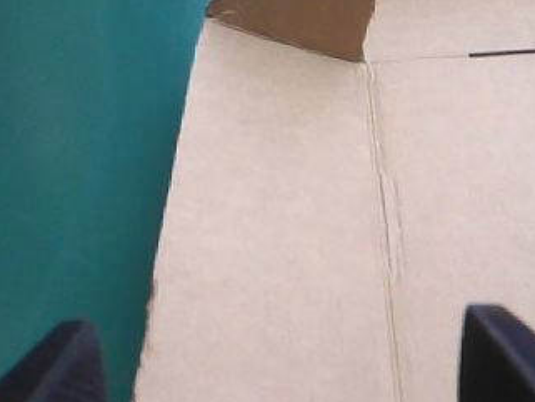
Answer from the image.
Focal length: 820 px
can u tell if the box located at 512,137 is left or right of gripper
Use a full sentence.
The lateral correction needed for the box located at 512,137 is to the right.
how far till the fingertips are even with the box located at 512,137
(Unit: centimeters) Use a full sentence.
Moving straight along its axis, the tool tip reaches the level of the box located at 512,137 after 29.6 cm.
